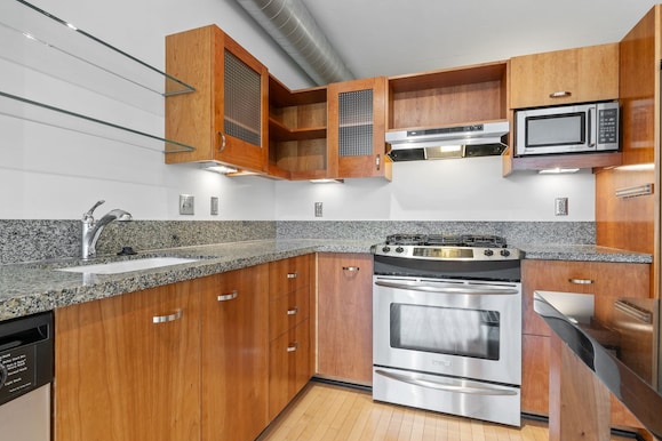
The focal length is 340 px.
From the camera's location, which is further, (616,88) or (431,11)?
(431,11)

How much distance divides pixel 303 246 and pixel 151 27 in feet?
4.70

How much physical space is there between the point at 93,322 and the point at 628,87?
8.67 feet

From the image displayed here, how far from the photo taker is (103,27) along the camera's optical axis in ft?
4.95

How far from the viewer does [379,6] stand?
239cm

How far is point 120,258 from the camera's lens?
1460 mm

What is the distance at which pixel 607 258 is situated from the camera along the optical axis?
5.78 feet

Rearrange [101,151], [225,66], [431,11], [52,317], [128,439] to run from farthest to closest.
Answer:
[431,11], [225,66], [101,151], [128,439], [52,317]

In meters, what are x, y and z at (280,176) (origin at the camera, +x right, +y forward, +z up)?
(-0.37, 2.51, 0.32)

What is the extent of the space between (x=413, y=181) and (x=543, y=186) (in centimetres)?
90

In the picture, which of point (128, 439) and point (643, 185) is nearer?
point (128, 439)

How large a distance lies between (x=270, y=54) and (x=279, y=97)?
380 millimetres

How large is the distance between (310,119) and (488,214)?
1.62 metres

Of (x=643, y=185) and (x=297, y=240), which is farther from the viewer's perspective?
(x=297, y=240)

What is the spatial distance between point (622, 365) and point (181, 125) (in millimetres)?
1894

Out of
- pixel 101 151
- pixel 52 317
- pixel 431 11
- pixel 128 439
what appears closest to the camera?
pixel 52 317

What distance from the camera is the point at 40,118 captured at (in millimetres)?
1267

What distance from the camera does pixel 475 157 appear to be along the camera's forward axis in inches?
102

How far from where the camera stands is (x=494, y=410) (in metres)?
1.86

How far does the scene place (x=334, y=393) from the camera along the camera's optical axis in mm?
2198

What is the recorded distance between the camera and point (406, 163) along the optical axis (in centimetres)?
275

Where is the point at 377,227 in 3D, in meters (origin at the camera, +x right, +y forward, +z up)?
(0.38, 2.79, -0.06)

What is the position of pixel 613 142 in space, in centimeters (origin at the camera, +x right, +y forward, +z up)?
(161, 198, 45)
